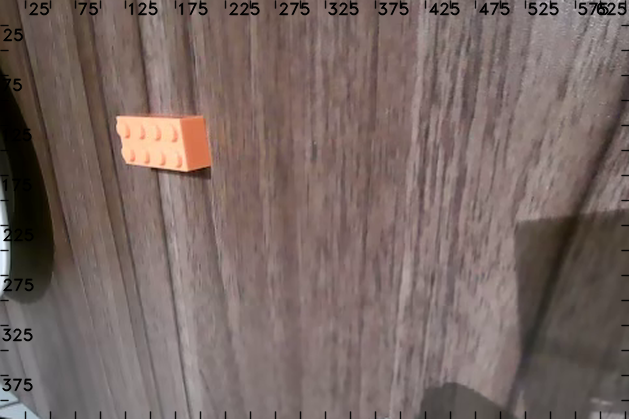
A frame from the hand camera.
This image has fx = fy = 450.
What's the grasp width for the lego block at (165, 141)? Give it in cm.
1.8 cm
